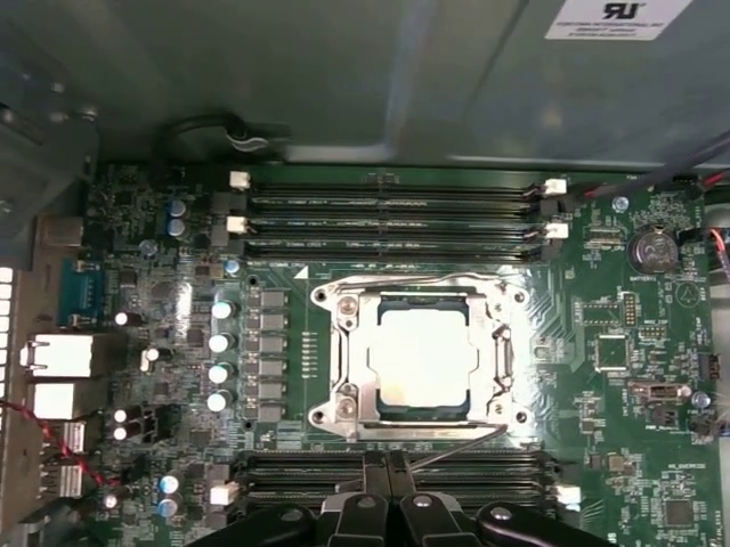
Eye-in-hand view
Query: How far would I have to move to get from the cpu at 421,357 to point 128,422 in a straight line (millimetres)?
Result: 132 mm.
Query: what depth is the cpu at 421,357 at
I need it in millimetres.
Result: 203 mm.
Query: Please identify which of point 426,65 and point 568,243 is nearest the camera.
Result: Point 426,65.
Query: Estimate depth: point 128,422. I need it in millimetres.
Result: 196 mm.
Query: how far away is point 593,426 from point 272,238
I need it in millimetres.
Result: 175 mm.
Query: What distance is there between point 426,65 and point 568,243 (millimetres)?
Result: 124 mm.
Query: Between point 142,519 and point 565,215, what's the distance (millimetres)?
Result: 243 mm.
